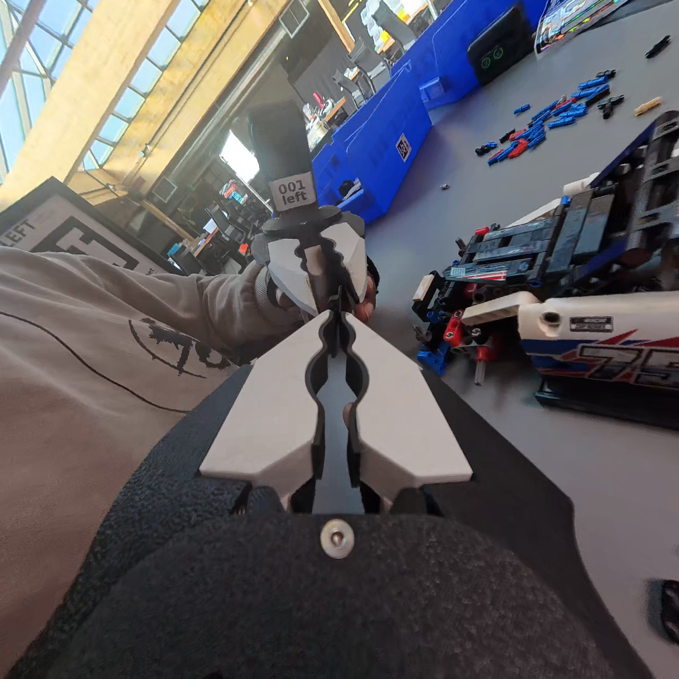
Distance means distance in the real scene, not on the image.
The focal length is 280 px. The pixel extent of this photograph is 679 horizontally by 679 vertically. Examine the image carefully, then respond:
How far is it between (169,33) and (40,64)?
2050 mm

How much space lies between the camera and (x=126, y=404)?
0.244 meters

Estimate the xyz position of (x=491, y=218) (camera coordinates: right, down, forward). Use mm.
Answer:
(135, -108, 254)

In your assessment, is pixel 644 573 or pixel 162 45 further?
pixel 162 45

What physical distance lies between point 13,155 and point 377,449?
715.4 centimetres

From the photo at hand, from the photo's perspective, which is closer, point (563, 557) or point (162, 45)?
point (563, 557)

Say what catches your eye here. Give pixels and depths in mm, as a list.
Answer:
- car [569,275]: 112 mm

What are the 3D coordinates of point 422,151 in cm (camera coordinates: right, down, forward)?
(14.0, -31.7, 48.2)

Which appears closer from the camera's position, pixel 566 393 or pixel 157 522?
pixel 157 522

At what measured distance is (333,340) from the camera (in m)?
0.131

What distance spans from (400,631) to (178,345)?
1.165ft

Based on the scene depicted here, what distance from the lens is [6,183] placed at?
403.9cm

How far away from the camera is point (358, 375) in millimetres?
100

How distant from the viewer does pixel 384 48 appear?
358.6 cm

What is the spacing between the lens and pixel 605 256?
0.319 feet

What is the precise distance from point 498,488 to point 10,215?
35.19 inches

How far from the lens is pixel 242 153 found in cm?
423.6

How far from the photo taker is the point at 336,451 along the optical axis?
0.707 ft
